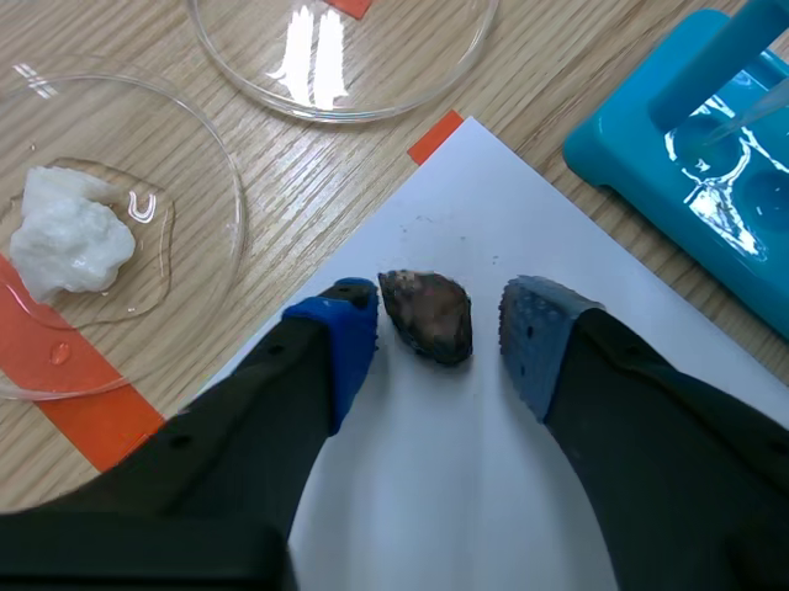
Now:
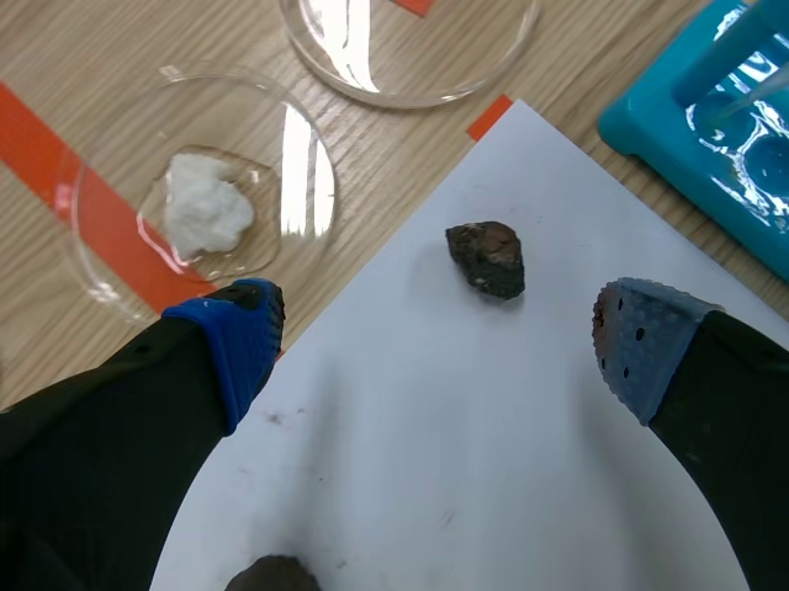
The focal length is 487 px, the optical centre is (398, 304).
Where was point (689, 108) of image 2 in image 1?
[669, 133]
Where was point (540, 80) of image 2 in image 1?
[496, 96]
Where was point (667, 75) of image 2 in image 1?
[643, 93]
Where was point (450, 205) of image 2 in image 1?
[385, 239]
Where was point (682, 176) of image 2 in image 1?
[663, 212]
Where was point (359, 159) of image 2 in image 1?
[275, 182]
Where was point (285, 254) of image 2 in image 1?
[176, 295]
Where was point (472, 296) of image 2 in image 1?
[409, 358]
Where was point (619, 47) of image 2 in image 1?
[587, 63]
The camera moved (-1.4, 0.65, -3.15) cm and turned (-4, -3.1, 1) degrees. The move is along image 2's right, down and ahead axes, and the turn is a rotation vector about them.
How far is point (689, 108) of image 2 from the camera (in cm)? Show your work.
Same point in image 1: (669, 133)
Lens distortion: small
Without the rotation = (669, 133) rotated by (4, 3.1, -1) degrees = (710, 82)
Parallax in y = 82 − 108 = -26 px
Pixels from centre = 82 − 304 = -222 px
Depth = (focal length × move down − pixels from centre × move ahead) / parallax = (487 × 0.65 − (-222) × (-3.15)) / (-26) = (316.55 − 699.3) / (-26) = -382.75 / (-26) = 14.7 cm
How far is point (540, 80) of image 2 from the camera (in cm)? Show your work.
Same point in image 1: (496, 96)
Lens distortion: small
Without the rotation = (496, 96) rotated by (4, 3.1, -1) degrees = (523, 50)
Parallax in y = 50 − 80 = -30 px
Pixels from centre = 50 − 304 = -254 px
Depth = (focal length × move down − pixels from centre × move ahead) / parallax = (487 × 0.65 − (-254) × (-3.15)) / (-30) = (316.55 − 800.1) / (-30) = -483.55 / (-30) = 16.1 cm
